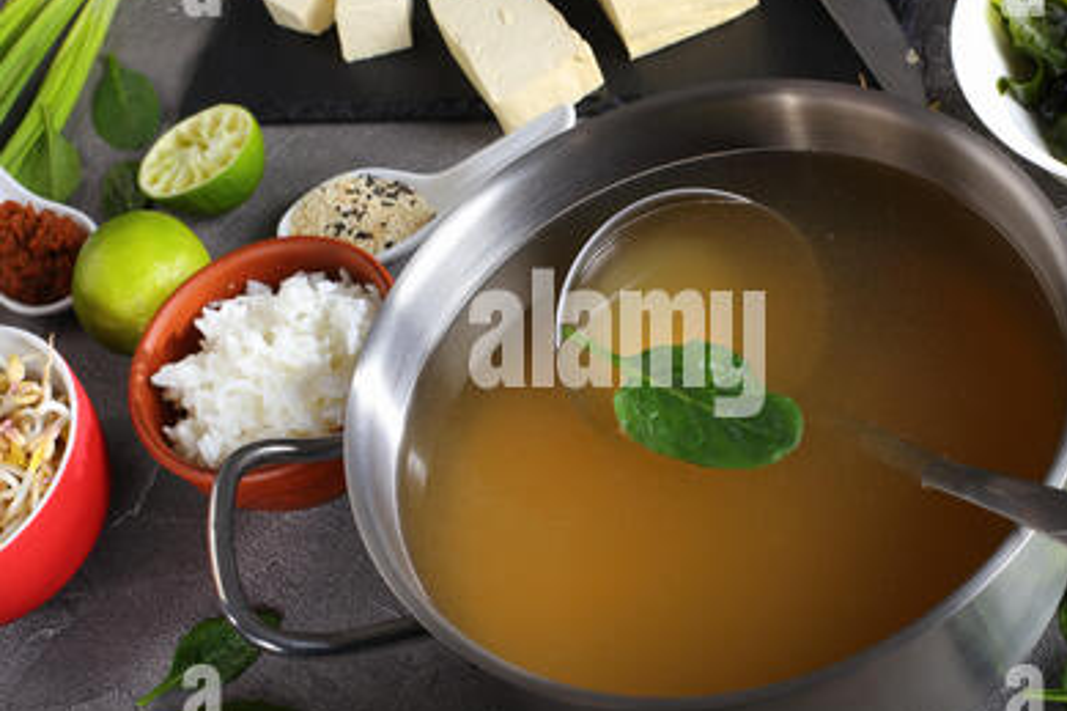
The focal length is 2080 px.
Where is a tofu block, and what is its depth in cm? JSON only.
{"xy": [514, 45], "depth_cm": 85.3}
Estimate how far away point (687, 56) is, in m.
0.87
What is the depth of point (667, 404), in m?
0.65
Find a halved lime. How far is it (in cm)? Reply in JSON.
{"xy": [207, 163], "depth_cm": 84.7}
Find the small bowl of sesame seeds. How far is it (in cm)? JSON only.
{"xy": [410, 196], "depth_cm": 82.7}
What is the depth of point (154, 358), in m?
0.75
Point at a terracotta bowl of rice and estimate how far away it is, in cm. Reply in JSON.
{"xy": [256, 363], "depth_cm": 73.5}
